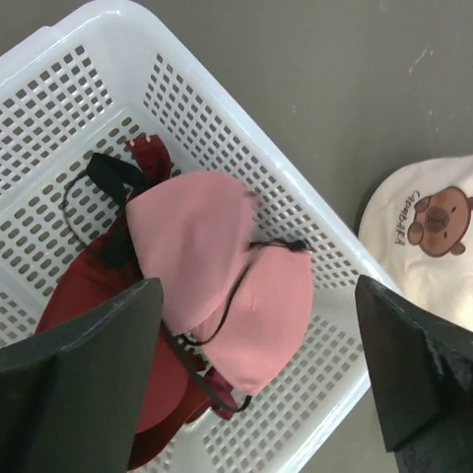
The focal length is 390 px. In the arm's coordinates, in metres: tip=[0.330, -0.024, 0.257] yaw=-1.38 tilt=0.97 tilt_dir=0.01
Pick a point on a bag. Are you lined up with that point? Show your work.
Bag: pixel (447, 224)
Going straight down, the gripper lands at: (205, 275)
Gap right in the picture ≈ 0.199 m
Gap up in the picture ≈ 0.042 m
Picture right, in the arm's axes = (cos(yaw), sin(yaw)) = (cos(-1.38), sin(-1.38)) = (0.190, -0.982)
Picture up, in the arm's axes = (-sin(yaw), cos(yaw)) = (0.982, 0.190)
Move = gap right × picture right + gap up × picture up = 0.199 × (0.190, -0.982) + 0.042 × (0.982, 0.190) = (0.079, -0.187) m
New position = tip + move = (0.330, -0.024) + (0.079, -0.187) = (0.409, -0.211) m
Length of the move = √(0.079² + (-0.187)²) = 0.203 m
Lined up (within 0.02 m)? 0.203 ≥ 0.02, so no
